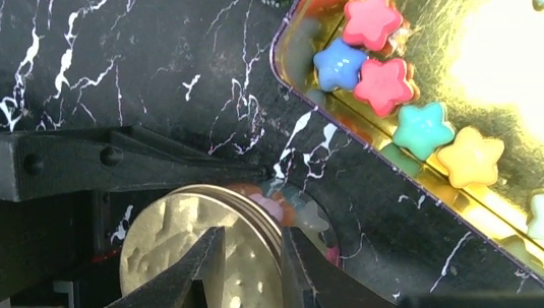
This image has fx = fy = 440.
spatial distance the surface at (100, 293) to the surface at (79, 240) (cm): 2.9
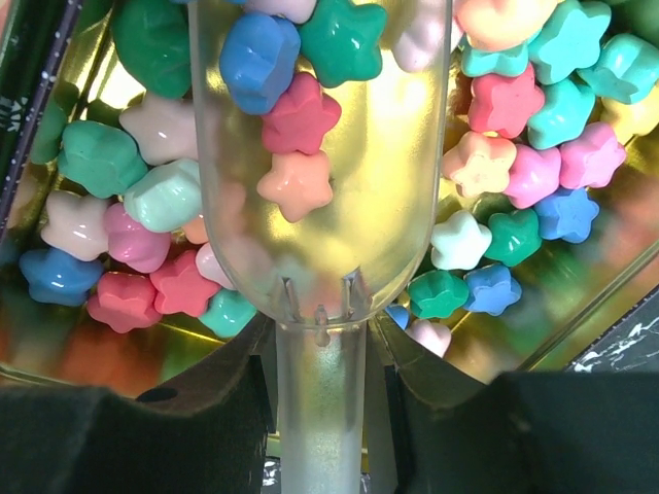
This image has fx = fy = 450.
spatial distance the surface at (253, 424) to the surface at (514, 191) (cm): 11.9
